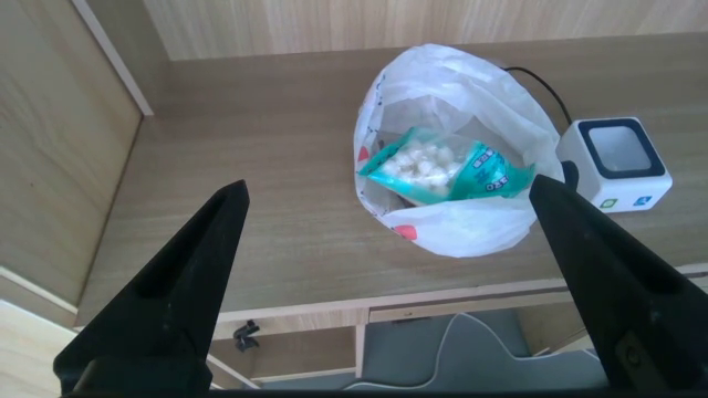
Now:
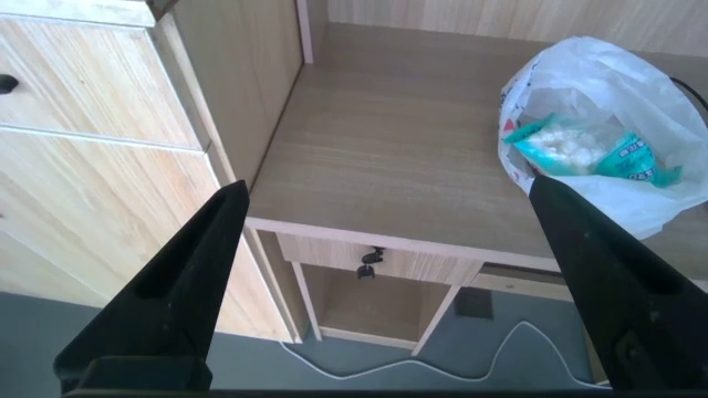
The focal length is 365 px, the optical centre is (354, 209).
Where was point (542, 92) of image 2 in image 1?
[402, 104]
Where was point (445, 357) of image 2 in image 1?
[388, 372]
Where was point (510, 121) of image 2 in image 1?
[364, 148]
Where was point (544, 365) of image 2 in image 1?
[485, 351]
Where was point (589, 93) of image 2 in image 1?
[446, 98]
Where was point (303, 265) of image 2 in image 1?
hidden
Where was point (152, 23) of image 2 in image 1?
out of view
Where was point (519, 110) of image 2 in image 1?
[373, 133]
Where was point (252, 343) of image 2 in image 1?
out of view
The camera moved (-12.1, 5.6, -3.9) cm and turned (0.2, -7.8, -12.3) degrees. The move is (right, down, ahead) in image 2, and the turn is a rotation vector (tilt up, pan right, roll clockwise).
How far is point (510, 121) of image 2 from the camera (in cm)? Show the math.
In image 1: (364, 148)
Lens distortion: small
Without the rotation = (364, 148) rotated by (-0.2, 7.8, 12.3) degrees = (427, 157)
Shift in x = 427 - 510 = -83 px
Pixels from centre = 427 - 354 = 73 px
Depth = (focal length * move right - pixels from centre * move ahead) / shift = (365 * (-12.1) - 73 * (-3.9)) / (-83) = (-4416.5 - (-284.7)) / (-83) = -4131.8 / (-83) = 49.8 cm
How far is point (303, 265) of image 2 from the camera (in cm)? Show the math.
In image 1: hidden, so can't triangulate
Estimated depth ≈ 66.1 cm
